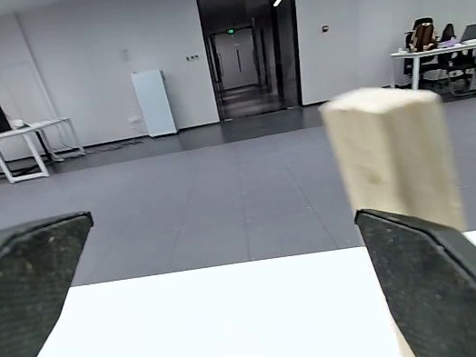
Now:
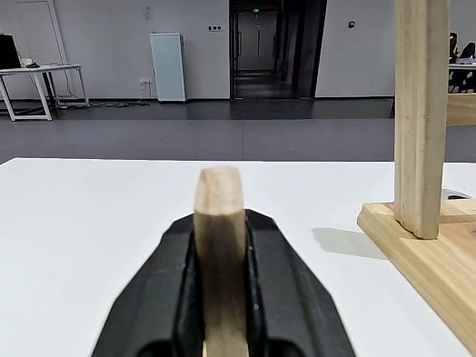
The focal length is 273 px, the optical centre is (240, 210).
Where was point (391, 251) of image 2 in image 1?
out of view
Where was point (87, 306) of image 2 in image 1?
out of view
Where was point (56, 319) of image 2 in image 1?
out of view
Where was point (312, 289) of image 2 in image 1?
on the gripper
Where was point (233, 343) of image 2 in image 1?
out of view
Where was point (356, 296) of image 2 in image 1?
out of view
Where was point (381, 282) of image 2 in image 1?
out of view
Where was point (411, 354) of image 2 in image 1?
out of view
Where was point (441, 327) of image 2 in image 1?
out of view
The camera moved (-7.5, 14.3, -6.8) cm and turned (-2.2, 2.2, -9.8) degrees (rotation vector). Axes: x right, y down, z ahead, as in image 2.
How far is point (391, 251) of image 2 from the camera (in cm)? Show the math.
In image 1: out of view, so can't triangulate
Estimated depth ≈ 24.5 cm
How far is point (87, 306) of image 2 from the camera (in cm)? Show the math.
In image 1: out of view, so can't triangulate
Estimated depth ≈ 20.3 cm
